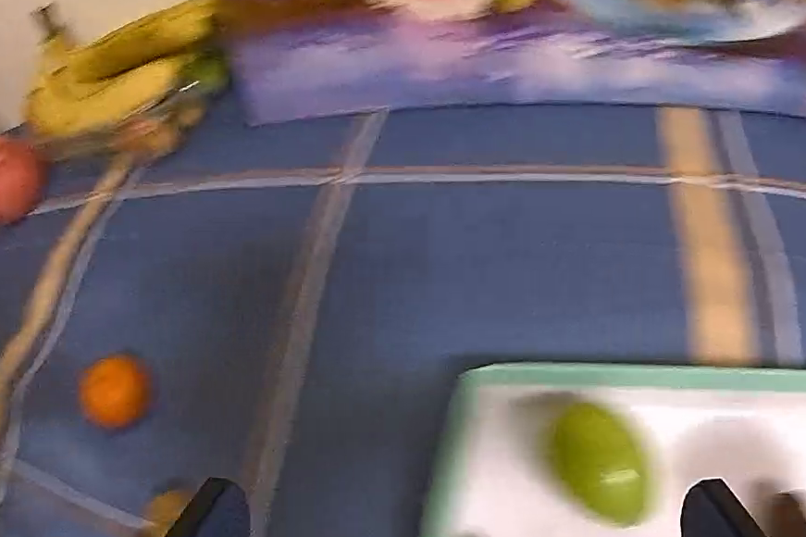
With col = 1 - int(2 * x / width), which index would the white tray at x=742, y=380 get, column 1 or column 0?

Column 0.

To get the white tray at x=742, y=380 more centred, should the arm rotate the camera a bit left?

No.

